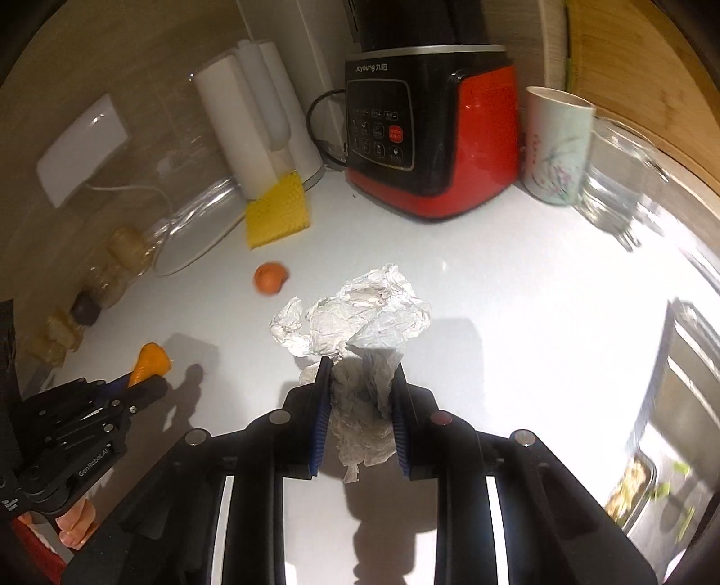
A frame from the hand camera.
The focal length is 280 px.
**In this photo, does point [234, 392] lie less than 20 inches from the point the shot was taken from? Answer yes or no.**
Yes

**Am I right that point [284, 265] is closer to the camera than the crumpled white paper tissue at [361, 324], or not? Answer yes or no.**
No

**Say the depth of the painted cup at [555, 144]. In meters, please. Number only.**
0.212

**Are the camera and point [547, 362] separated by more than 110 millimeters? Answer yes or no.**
Yes

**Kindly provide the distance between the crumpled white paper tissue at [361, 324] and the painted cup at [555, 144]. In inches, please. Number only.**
11.4

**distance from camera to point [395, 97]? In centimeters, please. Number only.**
21.7

